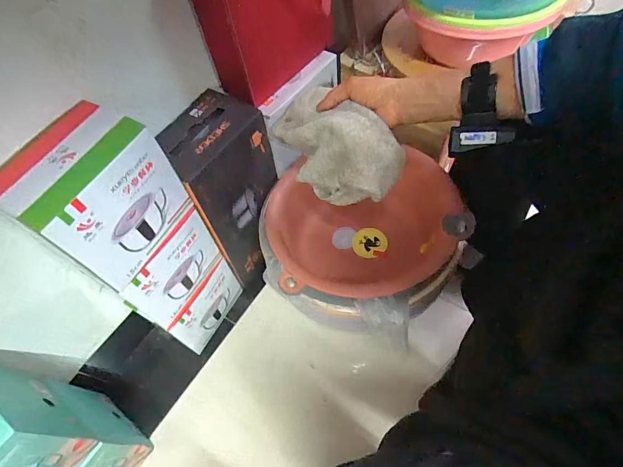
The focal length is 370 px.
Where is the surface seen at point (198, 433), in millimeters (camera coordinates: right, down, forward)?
(-217, 384, 705)

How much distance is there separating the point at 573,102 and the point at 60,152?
0.557m

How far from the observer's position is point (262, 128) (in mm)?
620

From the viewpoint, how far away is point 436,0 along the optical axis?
2.298 ft

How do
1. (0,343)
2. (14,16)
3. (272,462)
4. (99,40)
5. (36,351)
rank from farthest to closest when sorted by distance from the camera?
(272,462), (36,351), (0,343), (99,40), (14,16)

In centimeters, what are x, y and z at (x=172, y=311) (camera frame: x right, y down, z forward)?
(-23.7, 13.4, 63.0)

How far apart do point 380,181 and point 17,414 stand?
512 mm

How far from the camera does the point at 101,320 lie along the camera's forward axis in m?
0.673

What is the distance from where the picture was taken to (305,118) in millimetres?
527

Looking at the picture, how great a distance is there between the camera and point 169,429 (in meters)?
0.713

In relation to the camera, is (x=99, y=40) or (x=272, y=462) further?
(x=272, y=462)

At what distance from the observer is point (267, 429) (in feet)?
2.297

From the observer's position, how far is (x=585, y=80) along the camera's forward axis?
1.210ft

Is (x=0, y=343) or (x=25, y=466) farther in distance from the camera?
(x=0, y=343)

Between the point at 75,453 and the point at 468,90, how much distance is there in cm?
68.4

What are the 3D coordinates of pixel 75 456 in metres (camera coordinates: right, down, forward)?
(-0.326, 0.308, 0.505)

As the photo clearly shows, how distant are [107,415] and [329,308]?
44.9 cm

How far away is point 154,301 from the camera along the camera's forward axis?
1.899 feet

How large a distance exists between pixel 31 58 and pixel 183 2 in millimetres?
225

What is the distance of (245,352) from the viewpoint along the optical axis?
0.752m

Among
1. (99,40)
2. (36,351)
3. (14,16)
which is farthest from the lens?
(36,351)

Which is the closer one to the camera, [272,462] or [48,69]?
[48,69]

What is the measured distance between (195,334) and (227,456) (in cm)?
23.2
